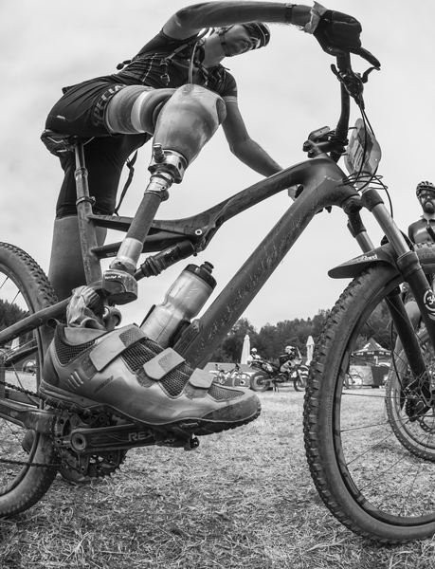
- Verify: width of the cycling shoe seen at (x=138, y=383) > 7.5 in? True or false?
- false
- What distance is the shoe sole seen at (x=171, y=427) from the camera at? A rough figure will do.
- 34 in
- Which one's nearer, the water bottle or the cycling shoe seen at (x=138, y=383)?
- the cycling shoe
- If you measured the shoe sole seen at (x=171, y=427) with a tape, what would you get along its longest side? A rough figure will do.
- 11 in
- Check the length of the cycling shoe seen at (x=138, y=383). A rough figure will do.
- 12 in
